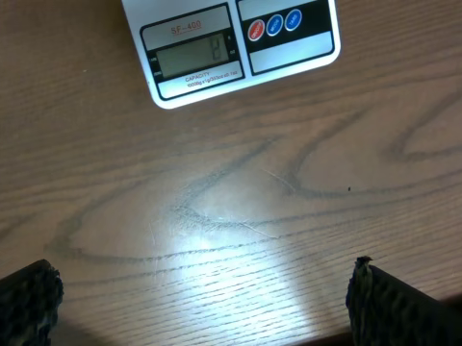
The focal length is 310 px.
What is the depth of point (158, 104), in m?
0.242
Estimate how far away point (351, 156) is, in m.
0.270
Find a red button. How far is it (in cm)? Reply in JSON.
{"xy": [257, 27], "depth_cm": 23.2}
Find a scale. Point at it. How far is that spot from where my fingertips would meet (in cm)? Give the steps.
Where the fingertips would meet: pixel (203, 284), depth ≈ 9.5 cm
Scale: pixel (218, 46), depth ≈ 23.3 cm
Ahead = object depth - fingertip depth = 23.3 - 9.5 = 13.8 cm
Right of the fingertips ≈ 1.0 cm
Down from the fingertips ≈ -12.9 cm
Straight-line distance = √(ahead² + right² + down²) = √(13.8² + 1.0² + (-12.9)²) = 18.9 cm
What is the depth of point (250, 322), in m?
0.290
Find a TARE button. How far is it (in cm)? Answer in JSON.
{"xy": [295, 15], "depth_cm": 23.2}
